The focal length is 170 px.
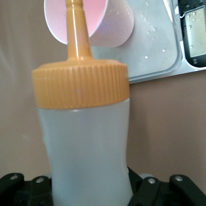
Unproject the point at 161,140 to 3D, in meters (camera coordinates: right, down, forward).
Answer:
(0.090, 0.057, 0.248)

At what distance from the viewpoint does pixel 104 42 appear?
0.177 m

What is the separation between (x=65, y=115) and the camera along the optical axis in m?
0.079

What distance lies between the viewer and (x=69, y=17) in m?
0.087

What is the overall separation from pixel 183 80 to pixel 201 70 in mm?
32

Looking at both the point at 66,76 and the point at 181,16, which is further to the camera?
the point at 181,16

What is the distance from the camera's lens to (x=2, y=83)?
0.444 meters

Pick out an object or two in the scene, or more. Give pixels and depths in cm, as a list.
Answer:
- sauce bottle [87,146]: 8.3 cm

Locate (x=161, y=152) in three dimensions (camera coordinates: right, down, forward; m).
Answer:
(0.091, 0.077, 0.252)

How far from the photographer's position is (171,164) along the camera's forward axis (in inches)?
9.68

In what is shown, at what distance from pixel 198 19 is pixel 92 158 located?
0.197 metres

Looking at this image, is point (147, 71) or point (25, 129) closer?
point (147, 71)

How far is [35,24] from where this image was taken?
0.352m

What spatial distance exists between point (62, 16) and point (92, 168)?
148mm

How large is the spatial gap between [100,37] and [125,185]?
12.8 centimetres

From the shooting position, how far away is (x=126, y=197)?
0.091 m

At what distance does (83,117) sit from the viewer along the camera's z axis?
0.079 meters

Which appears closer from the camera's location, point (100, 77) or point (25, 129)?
point (100, 77)
